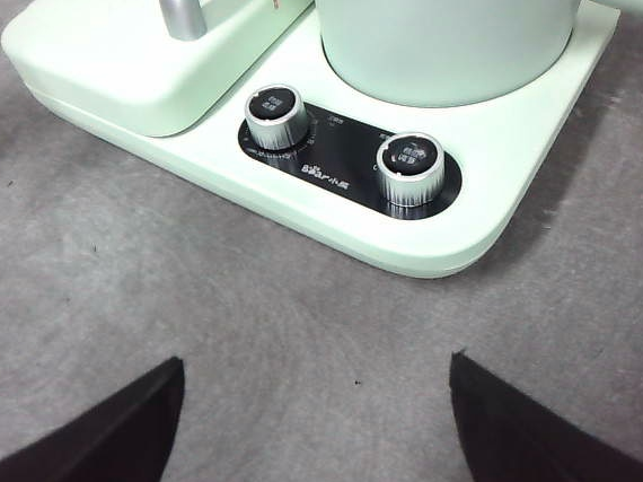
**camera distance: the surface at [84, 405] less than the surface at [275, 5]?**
Yes.

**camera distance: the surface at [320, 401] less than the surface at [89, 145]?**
Yes.

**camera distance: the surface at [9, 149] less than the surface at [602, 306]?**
No.

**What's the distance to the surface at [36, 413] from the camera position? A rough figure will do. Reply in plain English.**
That's 0.29 m.

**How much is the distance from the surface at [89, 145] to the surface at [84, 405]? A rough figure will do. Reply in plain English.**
roughly 0.21 m

